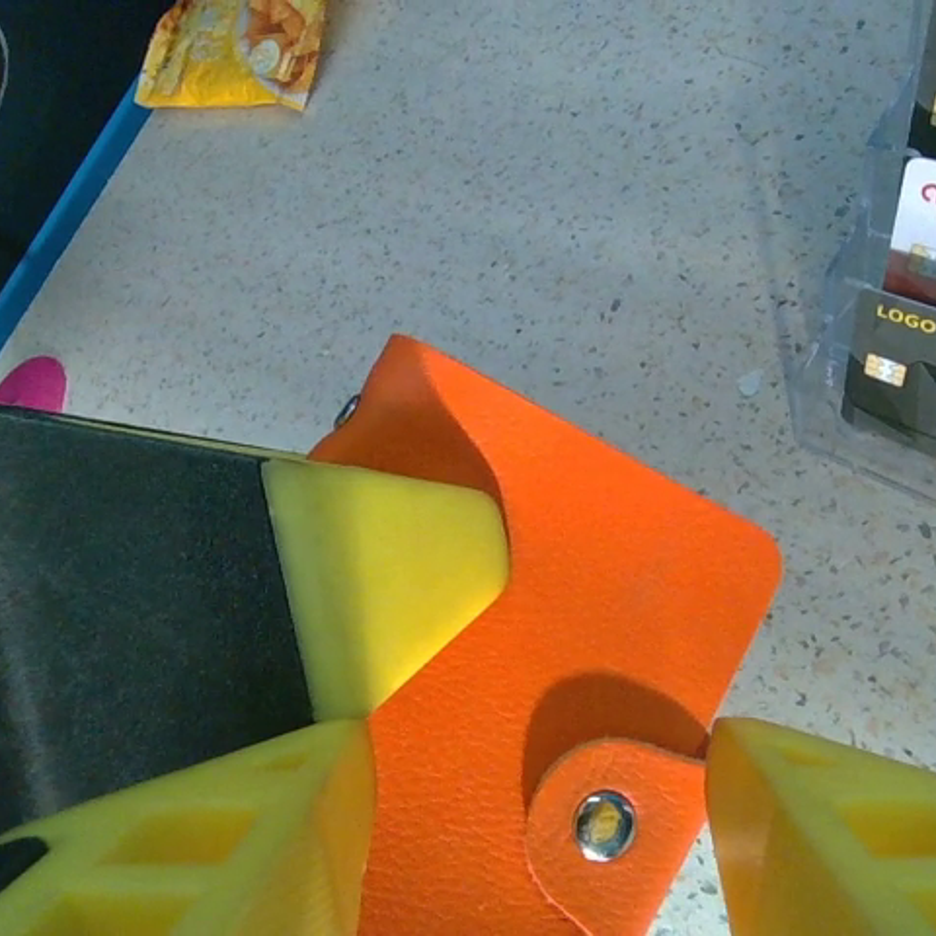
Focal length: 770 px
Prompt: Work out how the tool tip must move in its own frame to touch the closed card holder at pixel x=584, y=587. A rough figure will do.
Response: 0.01 meters right, 0.01 meters up, 0.03 meters forward.

